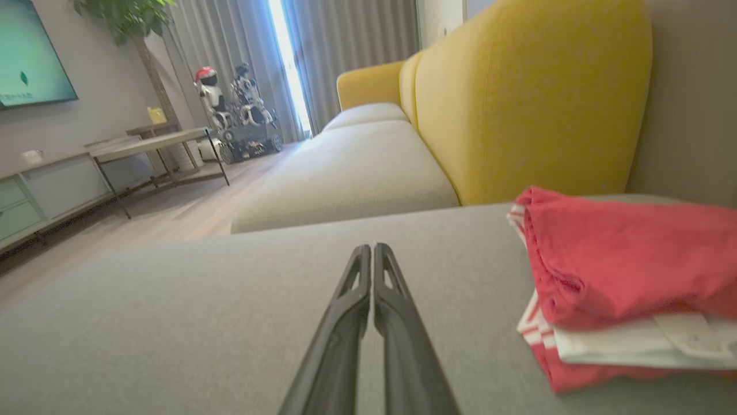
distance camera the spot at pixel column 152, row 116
8.5 ft.

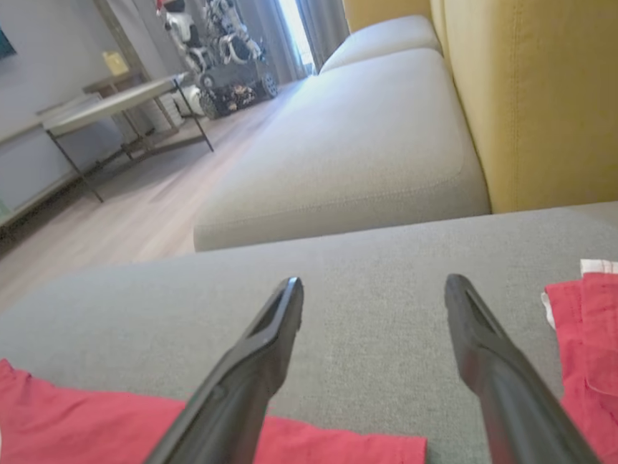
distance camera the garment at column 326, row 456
0.7 ft.

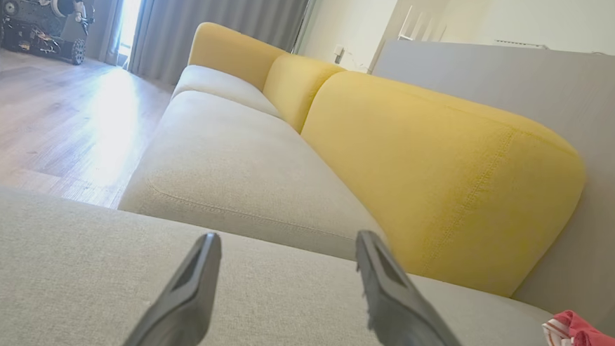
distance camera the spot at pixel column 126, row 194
2.0 ft.

